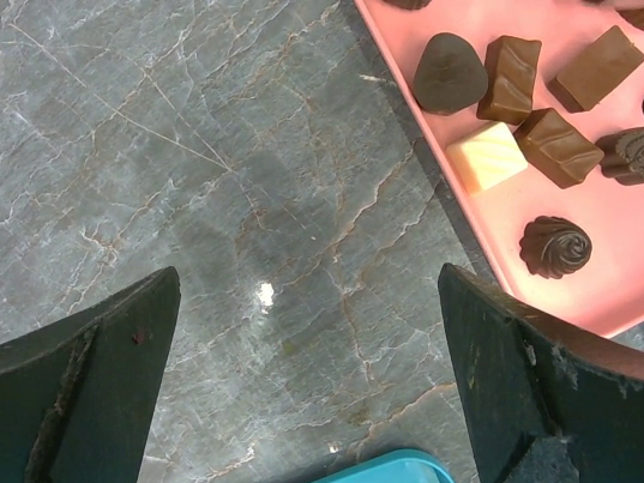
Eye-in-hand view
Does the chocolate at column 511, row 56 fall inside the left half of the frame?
no

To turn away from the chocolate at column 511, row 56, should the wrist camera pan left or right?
left

